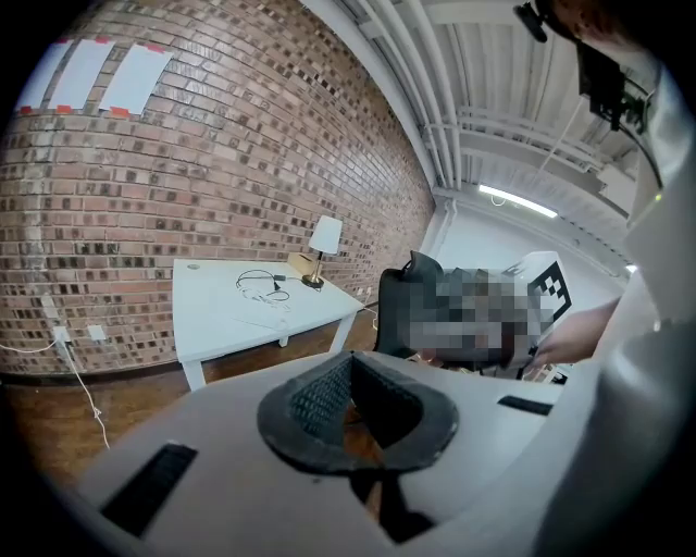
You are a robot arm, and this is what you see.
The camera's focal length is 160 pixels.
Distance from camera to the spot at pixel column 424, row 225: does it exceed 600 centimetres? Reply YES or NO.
NO
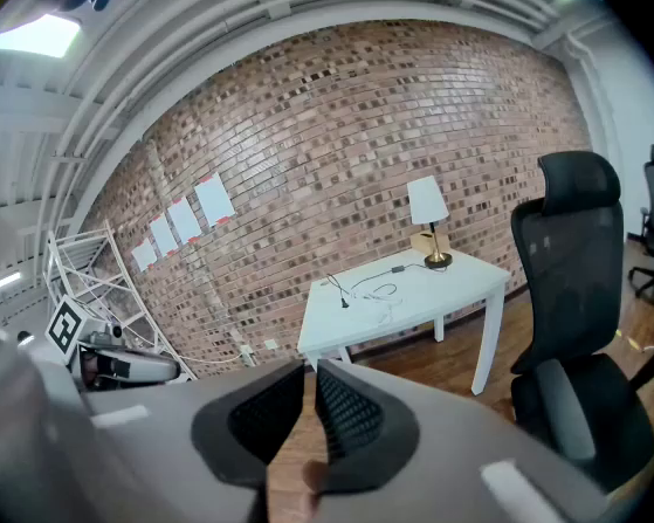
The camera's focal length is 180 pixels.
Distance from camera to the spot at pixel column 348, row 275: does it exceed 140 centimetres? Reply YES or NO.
NO
